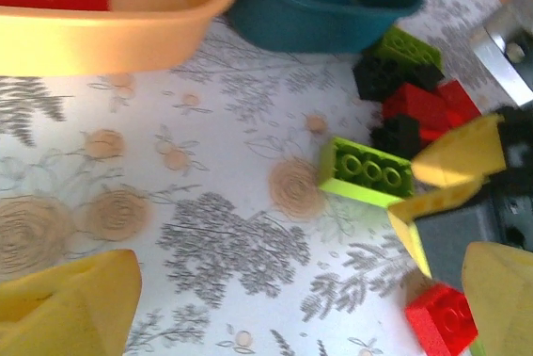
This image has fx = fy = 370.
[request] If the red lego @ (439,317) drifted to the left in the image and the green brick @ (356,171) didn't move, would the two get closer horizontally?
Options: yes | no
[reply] yes
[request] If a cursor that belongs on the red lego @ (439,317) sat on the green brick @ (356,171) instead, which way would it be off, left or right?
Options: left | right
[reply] left
